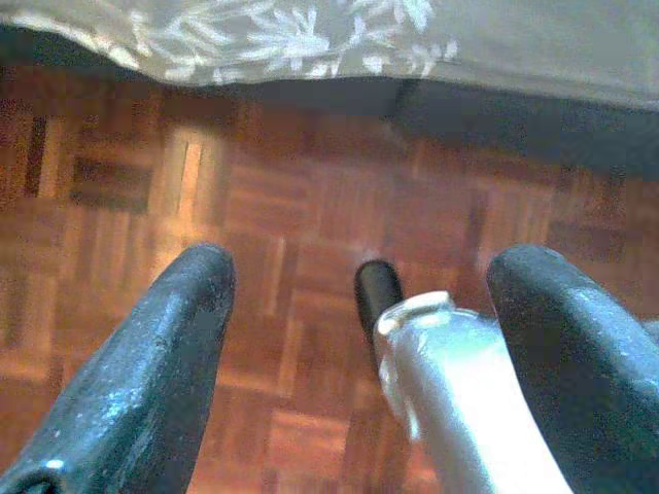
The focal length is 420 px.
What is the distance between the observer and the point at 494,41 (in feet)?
1.085

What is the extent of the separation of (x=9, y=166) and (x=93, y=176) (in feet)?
0.453

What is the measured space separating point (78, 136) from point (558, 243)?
790 millimetres

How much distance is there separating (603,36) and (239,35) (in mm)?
280

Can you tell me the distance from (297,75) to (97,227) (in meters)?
0.462

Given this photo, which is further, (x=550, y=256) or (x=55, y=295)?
(x=55, y=295)

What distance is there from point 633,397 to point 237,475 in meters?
0.760

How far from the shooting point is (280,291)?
26.72 inches

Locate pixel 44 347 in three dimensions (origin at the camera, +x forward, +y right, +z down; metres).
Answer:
(0.680, -0.474, 0.162)

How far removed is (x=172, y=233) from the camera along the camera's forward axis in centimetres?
67.4

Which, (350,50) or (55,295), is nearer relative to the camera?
(350,50)

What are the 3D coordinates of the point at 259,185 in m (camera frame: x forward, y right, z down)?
(0.670, -0.121, -0.099)

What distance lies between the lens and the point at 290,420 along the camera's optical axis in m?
0.687

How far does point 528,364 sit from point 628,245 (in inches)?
29.01

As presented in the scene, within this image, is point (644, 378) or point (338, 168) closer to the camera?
point (644, 378)

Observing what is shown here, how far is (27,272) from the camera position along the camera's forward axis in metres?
0.678

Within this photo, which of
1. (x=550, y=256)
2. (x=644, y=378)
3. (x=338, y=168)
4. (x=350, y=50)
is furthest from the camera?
(x=338, y=168)

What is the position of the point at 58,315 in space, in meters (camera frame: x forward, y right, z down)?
(0.679, -0.452, 0.109)

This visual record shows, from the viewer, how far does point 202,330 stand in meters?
0.076

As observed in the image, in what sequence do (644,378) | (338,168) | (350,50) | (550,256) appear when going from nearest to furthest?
(644,378)
(550,256)
(350,50)
(338,168)

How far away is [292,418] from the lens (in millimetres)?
687

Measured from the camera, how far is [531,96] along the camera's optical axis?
389mm

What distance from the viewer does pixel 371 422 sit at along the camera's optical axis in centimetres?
68.3
